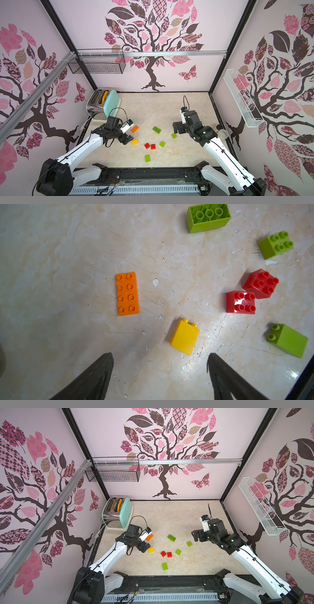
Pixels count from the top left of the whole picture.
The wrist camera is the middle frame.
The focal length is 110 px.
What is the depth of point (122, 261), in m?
0.190
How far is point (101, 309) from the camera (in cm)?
18.0
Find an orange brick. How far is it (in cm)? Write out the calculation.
Position in the image: (127, 293)
Edge pixels: (125, 273), (129, 314)
Apparent size = √((129 − 125)² + (314 − 273)²) = 41 px
True size ≈ 6.3 cm
Depth = focal length × true size ÷ apparent size = 110 × 6.3 ÷ 41 = 16.9 cm
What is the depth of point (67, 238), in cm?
19.4
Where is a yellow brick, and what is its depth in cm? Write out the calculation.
Position in the image: (184, 338)
Edge pixels: (174, 331), (196, 341)
Apparent size = √((196 − 174)² + (341 − 331)²) = 24 px
True size ≈ 3.4 cm
Depth = focal length × true size ÷ apparent size = 110 × 3.4 ÷ 24 = 15.6 cm
